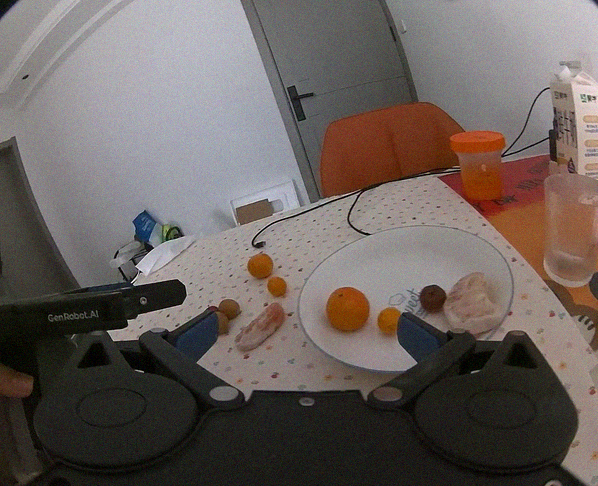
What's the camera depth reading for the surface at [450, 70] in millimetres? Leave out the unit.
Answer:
990
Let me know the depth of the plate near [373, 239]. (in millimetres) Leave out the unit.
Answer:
334
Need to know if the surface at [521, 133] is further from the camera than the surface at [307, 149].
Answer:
nope
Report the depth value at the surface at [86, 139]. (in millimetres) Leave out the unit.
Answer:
1620
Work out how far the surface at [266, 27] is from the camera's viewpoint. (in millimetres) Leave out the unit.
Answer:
1335
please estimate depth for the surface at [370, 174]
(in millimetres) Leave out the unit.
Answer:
773
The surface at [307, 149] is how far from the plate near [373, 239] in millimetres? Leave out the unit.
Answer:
1514
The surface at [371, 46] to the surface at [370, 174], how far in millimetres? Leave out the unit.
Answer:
1244
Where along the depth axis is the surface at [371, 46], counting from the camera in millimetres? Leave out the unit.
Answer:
1390
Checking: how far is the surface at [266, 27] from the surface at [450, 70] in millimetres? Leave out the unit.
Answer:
1133
